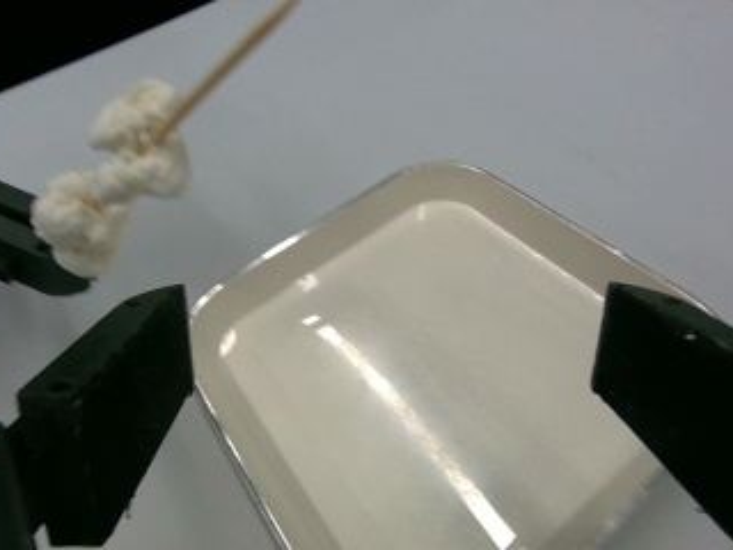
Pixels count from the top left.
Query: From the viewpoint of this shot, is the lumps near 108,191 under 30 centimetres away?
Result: Yes.
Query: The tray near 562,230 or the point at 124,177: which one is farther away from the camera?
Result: The tray near 562,230.
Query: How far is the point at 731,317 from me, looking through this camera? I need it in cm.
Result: Approx. 18.1 centimetres.
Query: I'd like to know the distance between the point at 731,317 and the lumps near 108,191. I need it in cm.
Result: Approx. 20.9 centimetres.
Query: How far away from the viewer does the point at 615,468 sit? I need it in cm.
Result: Approx. 15.2 centimetres.
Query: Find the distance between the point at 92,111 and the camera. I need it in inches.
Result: Approx. 14.0 inches.
